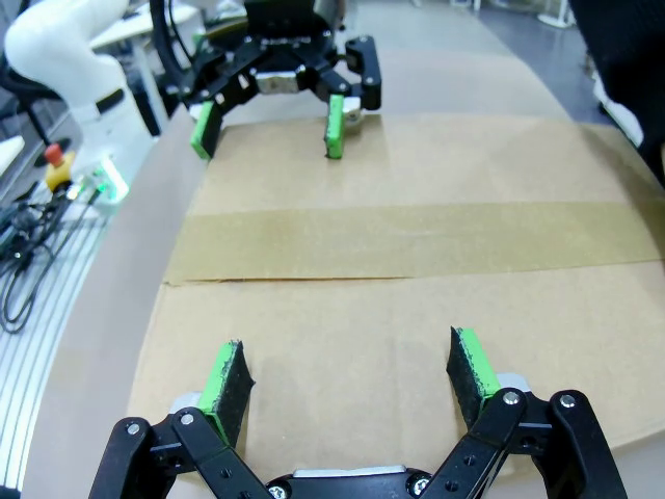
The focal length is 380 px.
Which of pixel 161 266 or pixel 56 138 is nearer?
pixel 161 266

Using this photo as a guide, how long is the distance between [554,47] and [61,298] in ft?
11.704

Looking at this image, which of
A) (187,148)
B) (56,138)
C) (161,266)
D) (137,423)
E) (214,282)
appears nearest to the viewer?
(137,423)

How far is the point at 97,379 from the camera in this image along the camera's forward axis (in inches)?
10.53

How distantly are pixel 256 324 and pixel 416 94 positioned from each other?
462mm

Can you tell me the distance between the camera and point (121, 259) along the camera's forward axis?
34.7cm

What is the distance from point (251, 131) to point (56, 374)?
28.3 cm

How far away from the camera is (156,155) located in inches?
17.88

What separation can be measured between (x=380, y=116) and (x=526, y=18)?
164.73 inches

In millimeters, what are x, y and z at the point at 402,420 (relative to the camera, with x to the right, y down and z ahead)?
(26, 62, 133)

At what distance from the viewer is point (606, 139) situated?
0.846 feet

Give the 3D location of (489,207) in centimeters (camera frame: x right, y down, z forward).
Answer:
(9.0, -2.8, 20.3)

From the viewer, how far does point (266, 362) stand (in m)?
0.153

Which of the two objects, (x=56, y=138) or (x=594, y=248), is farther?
(x=56, y=138)

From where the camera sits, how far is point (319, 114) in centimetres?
48.3

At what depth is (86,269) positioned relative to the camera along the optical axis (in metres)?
0.490

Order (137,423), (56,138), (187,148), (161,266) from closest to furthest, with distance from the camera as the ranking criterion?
(137,423) → (161,266) → (187,148) → (56,138)

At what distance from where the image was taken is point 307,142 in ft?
0.867

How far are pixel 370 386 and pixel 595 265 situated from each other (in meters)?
0.138

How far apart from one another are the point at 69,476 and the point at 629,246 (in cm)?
42.8

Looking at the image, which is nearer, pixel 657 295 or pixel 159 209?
pixel 657 295

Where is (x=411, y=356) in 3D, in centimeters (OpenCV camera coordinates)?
(3.2, 4.1, 14.9)

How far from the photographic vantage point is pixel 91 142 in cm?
50.2
